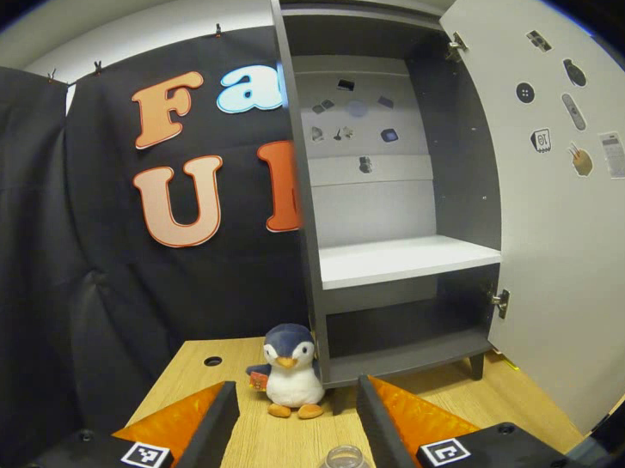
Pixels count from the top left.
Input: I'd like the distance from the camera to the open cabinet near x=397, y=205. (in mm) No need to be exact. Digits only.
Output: 684
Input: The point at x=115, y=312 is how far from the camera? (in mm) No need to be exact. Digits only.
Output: 786
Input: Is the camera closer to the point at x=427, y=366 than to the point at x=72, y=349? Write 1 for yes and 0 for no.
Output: 1
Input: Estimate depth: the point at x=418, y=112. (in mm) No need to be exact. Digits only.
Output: 662
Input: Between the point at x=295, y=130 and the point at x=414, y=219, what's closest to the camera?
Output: point at x=295, y=130
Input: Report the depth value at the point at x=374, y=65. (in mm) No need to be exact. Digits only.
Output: 640
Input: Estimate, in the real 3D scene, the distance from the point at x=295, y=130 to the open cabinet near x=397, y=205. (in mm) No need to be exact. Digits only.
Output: 416
